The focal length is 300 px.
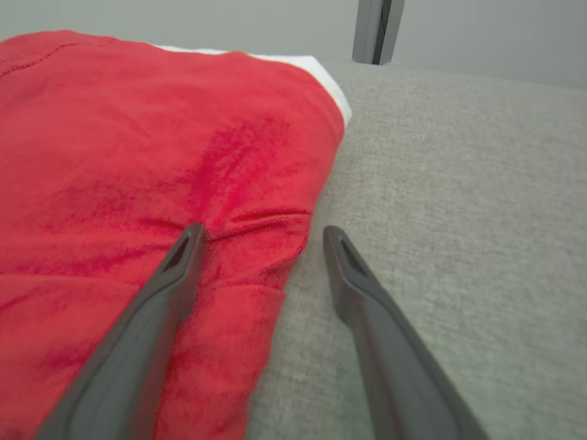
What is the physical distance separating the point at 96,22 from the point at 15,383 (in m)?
0.796

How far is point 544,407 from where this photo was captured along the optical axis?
84mm

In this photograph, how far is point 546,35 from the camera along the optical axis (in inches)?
16.40

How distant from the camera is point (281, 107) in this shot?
0.111 metres

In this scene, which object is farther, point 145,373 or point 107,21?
point 107,21

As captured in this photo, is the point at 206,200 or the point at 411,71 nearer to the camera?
the point at 206,200

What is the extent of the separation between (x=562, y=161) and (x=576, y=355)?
0.105 meters

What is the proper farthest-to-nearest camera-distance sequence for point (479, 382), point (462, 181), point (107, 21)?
point (107, 21), point (462, 181), point (479, 382)

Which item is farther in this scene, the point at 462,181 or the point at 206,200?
the point at 462,181

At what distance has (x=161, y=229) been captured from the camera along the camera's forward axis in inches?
3.88

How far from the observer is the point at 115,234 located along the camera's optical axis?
3.64 inches

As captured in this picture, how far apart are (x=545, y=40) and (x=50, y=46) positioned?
0.572 m

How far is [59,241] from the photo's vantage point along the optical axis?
86 millimetres

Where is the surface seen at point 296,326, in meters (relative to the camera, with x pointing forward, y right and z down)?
(0.096, 0.001, 0.034)

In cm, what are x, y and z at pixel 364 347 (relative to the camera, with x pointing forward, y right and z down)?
(7.2, 1.7, 3.0)

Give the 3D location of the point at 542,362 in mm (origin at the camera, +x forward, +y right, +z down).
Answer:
(91, 73, 42)

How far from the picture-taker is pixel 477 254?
0.378 feet

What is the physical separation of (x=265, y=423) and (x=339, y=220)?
2.97 inches

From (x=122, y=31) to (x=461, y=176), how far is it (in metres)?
0.735

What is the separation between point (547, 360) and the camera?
0.092 metres

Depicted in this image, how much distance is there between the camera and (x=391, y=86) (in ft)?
0.700

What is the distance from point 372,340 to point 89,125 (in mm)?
115

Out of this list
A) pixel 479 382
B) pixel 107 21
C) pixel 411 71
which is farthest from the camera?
pixel 107 21
